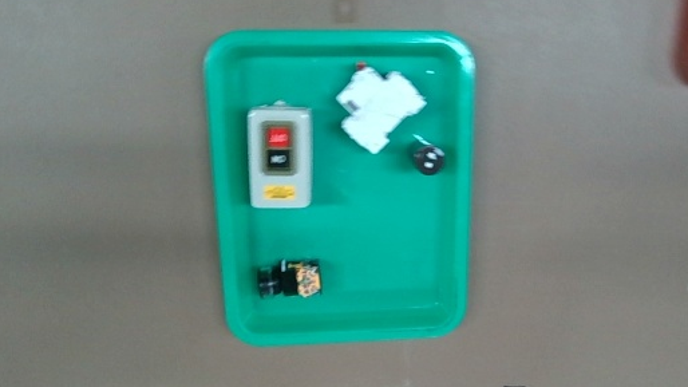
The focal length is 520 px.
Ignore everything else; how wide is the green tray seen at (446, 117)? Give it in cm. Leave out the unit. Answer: 26.7
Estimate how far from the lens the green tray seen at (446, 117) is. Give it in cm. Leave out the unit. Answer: 55.4
